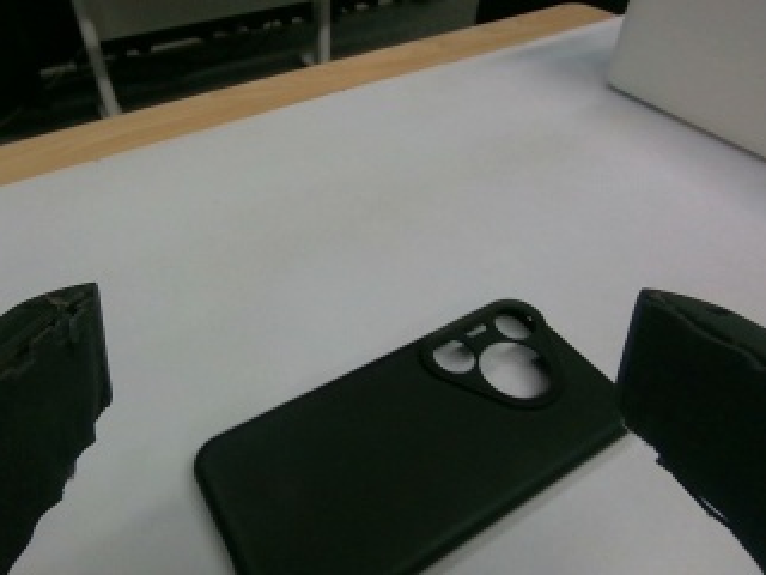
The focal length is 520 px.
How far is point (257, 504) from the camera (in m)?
0.178
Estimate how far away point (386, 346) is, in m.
0.237
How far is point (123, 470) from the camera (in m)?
0.196
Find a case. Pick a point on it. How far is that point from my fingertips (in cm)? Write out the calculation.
Where the fingertips would meet: at (361, 318), depth ≈ 11.2 cm
Case: at (405, 463), depth ≈ 18.7 cm
Forward = object depth − fingertip depth = 18.7 − 11.2 = 7.5 cm
Right of the fingertips ≈ 2.3 cm
Down from the fingertips ≈ 5.7 cm
Distance = √(forward² + right² + down²) = √(7.5² + 2.3² + 5.7²) = 9.7 cm
